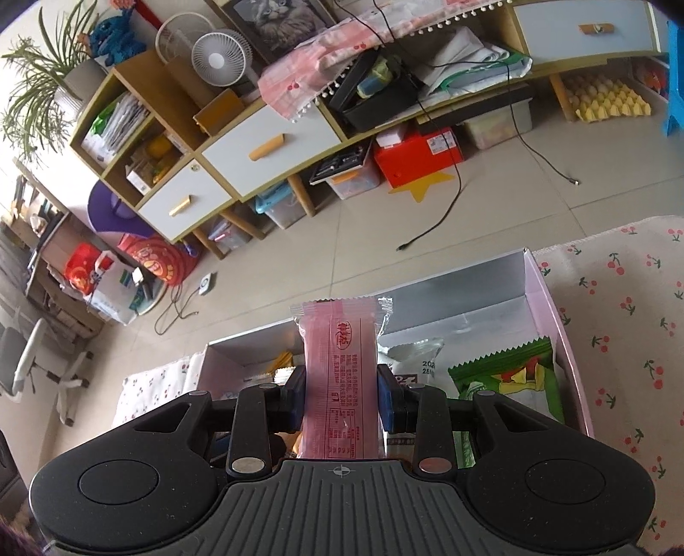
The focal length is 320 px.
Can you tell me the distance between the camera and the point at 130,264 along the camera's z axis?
145.2 centimetres

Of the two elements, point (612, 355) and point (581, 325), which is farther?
point (581, 325)

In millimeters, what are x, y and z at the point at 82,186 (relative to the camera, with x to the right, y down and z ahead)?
(-1324, -550, 1146)

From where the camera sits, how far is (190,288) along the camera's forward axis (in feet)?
4.053

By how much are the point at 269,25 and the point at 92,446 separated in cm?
106.8

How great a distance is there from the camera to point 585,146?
58.3 cm

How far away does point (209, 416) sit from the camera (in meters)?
0.081

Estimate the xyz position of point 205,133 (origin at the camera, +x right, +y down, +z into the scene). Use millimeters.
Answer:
(-415, -488, 814)

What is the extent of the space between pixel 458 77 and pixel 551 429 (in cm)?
78.6

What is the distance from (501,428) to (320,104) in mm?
803

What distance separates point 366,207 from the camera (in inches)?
35.43

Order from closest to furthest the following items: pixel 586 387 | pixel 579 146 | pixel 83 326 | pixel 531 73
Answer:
pixel 586 387
pixel 531 73
pixel 579 146
pixel 83 326

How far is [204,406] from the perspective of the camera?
0.080 meters

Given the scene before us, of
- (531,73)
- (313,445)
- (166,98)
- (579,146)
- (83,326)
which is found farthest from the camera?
(83,326)

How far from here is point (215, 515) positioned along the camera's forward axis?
0.135 feet

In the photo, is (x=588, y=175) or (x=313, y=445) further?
(x=588, y=175)

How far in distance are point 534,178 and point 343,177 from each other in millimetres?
526

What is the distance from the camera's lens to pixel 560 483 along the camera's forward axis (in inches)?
1.69

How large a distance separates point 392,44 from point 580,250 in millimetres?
742

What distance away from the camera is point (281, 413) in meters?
0.093

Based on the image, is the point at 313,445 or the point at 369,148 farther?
the point at 369,148

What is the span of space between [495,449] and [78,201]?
195.5 cm

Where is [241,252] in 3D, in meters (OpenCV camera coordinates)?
(-0.382, -0.160, 1.151)
